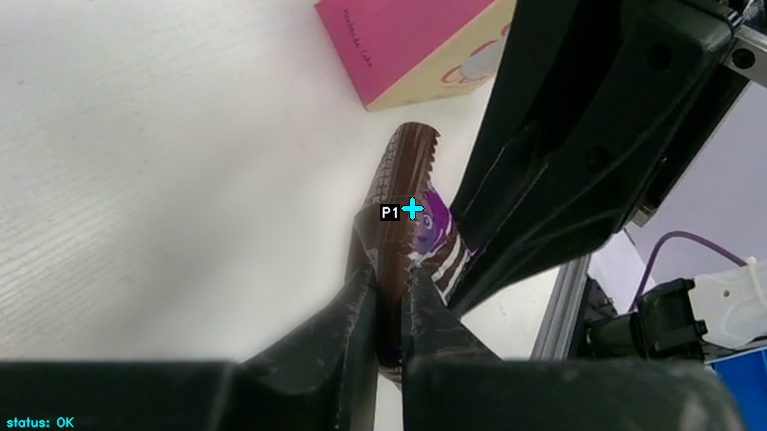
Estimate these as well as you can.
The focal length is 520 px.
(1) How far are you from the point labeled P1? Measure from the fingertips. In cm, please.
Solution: Roughly 2.5cm.
